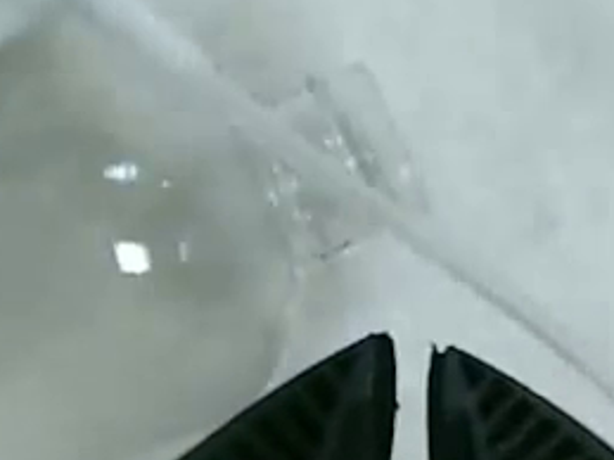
Input: From this vantage point, how far off is the spot at pixel column 560, row 250?
Output: around 141 mm
Input: The spot at pixel column 423, row 150 — depth?
Output: around 137 mm
Input: How far from the camera would you say the spot at pixel column 551, row 157 is?
Output: around 137 mm
Input: the spot at pixel column 527, row 423 or the spot at pixel column 570, row 288 nearer to camera
Output: the spot at pixel column 527, row 423
Input: If I'm looking through this camera, how far away is the spot at pixel column 321, row 366?
Output: around 132 mm
Input: distance the spot at pixel column 548, row 96 and the spot at pixel column 527, row 423
Output: around 43 mm
Input: How much is the distance from the spot at pixel column 551, row 157 to the spot at pixel column 570, row 288?
Output: around 19 mm
